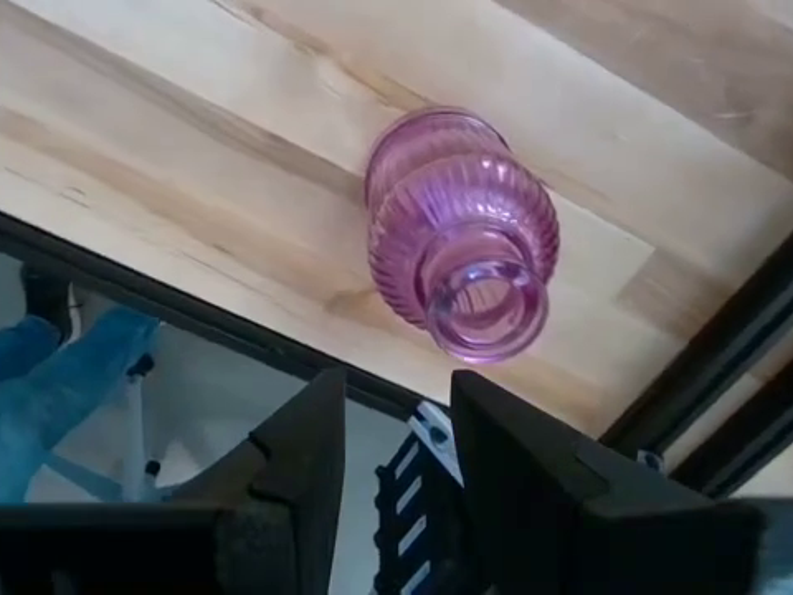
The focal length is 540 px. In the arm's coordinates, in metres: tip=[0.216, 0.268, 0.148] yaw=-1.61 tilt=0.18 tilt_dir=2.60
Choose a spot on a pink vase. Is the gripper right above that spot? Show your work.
Pink vase: at (461, 212)
Going straight down, the gripper lands at: (408, 273)
Gap right in the picture ≈ 0.014 m
Gap up in the picture ≈ 0.015 m
Picture right, in the arm's axes = (cos(yaw), sin(yaw)) = (cos(-1.61), sin(-1.61)) = (-0.039, -0.999)
Picture up, in the arm's axes = (-sin(yaw), cos(yaw)) = (0.999, -0.039)
Move = gap right · picture right + gap up · picture up = 0.014 · (-0.039, -0.999) + 0.015 · (0.999, -0.039) = (0.014, -0.015) m
Goal = tip + move = (0.216, 0.268) + (0.014, -0.015) = (0.230, 0.253) m
Length of the move = √(0.014² + (-0.015)²) = 0.021 m
Lined up (within 0.02 m)? 0.021 ≥ 0.02, so no
